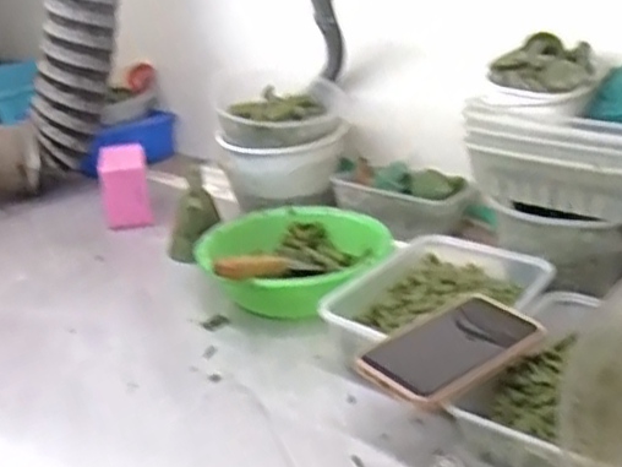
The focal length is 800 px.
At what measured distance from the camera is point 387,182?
0.957 metres

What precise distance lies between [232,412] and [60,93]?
640 mm

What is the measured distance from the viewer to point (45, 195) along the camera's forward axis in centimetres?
117.4

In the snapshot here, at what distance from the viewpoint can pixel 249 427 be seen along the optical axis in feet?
2.158

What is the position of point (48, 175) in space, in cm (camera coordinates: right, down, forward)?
(-38.0, -8.3, 115.2)

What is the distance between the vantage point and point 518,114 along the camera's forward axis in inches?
30.26

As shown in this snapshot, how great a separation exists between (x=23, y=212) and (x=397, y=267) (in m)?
0.630

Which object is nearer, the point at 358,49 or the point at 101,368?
the point at 101,368

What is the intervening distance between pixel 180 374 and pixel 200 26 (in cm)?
69.3

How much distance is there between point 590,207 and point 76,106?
0.734m

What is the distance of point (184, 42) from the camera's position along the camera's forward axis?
126.7 cm

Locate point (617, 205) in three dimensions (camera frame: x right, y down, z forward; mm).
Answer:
(282, -26, 743)

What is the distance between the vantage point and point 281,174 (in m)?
0.988

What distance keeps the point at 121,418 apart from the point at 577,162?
472mm

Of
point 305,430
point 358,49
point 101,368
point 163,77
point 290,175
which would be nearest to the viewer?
point 305,430

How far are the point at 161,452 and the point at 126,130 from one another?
72.6cm

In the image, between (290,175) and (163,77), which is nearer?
(290,175)

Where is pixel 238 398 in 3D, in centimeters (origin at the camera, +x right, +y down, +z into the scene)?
(-6.4, 14.5, 69.5)

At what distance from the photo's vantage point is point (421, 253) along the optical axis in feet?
2.745

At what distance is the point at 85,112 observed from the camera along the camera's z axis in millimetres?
1170

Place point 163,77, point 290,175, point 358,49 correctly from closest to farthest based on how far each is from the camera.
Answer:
point 290,175, point 358,49, point 163,77

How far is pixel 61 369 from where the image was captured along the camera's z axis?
2.484 ft
